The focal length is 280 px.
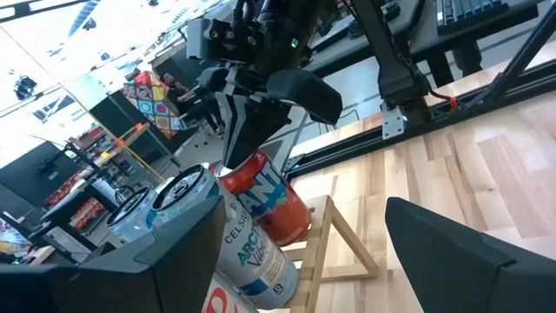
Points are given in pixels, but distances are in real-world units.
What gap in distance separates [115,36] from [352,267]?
17.975 feet

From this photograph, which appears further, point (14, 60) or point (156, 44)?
point (156, 44)

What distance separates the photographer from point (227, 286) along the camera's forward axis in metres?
0.221

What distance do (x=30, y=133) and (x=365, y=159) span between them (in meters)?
4.792

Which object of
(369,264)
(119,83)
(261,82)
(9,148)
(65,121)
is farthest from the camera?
(119,83)

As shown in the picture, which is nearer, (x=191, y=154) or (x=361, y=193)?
(x=361, y=193)

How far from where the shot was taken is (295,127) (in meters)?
3.356

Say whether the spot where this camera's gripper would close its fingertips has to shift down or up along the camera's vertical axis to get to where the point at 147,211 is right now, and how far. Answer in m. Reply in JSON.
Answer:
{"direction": "down", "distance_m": 0.033}

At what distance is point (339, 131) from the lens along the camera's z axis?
836 millimetres

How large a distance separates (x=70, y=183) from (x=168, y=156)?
175.2 centimetres

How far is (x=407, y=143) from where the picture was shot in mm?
630

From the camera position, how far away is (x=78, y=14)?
4232mm

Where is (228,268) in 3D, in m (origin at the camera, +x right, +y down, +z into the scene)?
(-0.045, 0.094, 0.240)

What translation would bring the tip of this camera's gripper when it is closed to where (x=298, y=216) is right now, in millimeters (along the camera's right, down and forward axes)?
(10, 46, 210)

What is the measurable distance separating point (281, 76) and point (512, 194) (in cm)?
40.1

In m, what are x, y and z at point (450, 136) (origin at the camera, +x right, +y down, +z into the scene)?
(0.345, -0.045, 0.566)

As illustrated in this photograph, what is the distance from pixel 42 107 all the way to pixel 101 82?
0.916m

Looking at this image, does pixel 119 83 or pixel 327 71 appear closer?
pixel 327 71

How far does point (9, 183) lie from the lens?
2393mm

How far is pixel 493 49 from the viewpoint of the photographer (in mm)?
1921

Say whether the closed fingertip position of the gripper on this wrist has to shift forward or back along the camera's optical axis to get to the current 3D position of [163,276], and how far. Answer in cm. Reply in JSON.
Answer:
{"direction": "back", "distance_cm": 4.8}

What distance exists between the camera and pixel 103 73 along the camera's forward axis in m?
4.565

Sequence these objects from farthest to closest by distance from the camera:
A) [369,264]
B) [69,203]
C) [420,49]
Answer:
[69,203]
[420,49]
[369,264]

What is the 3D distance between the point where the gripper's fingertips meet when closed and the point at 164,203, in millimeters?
158

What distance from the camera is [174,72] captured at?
4449mm

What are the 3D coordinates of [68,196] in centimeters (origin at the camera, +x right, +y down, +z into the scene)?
(-206.5, 36.1, 270.9)

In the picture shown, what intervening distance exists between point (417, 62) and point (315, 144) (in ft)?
1.299
